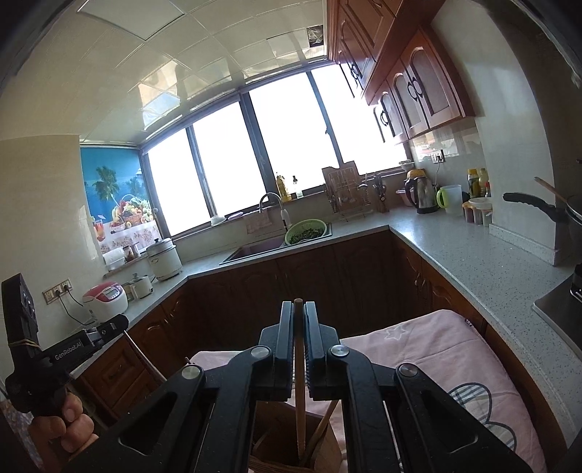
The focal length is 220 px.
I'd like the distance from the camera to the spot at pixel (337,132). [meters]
1.673 meters.
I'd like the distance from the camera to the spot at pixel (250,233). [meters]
1.906 meters.
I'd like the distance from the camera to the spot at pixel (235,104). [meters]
1.705 meters.
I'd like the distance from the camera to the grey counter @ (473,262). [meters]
0.498 meters.
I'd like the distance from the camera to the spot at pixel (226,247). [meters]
1.974 meters.
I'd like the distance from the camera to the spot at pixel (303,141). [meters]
1.731 meters.
